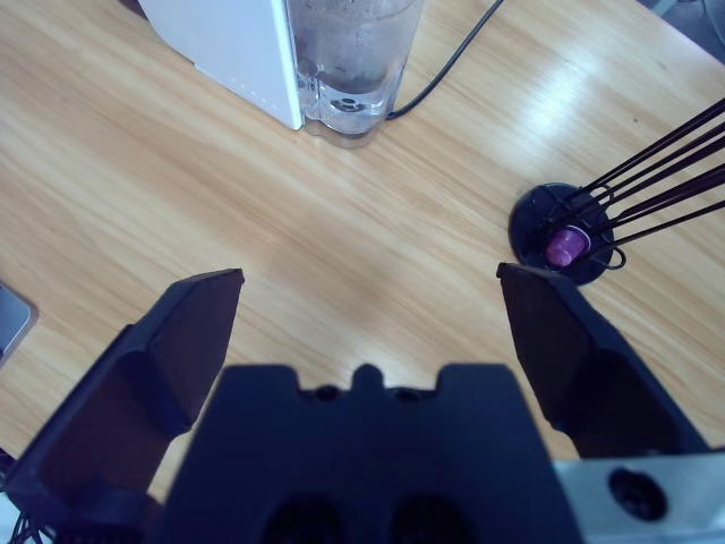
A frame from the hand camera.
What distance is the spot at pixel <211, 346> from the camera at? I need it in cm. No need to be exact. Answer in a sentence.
Measured from the camera, the spot at pixel <211, 346> is 10 cm away.
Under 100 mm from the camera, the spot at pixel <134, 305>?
nope
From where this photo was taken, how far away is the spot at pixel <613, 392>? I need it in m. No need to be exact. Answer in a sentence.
In this image, the depth of the spot at pixel <613, 392> is roughly 0.07 m.
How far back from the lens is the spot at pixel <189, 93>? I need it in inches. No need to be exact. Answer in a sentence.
The depth of the spot at pixel <189, 93> is 13 in.
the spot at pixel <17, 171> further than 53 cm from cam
nope
